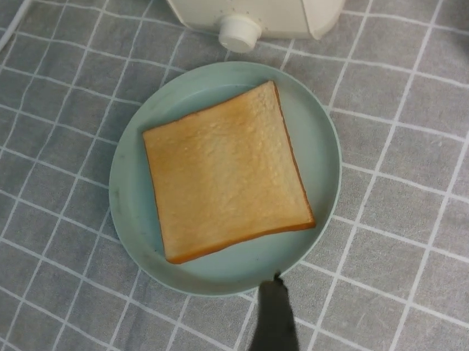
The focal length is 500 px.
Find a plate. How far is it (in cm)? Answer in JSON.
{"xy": [229, 271], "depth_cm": 38.2}
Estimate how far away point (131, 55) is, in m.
0.475
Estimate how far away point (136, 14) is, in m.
0.484
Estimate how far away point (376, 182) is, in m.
0.359
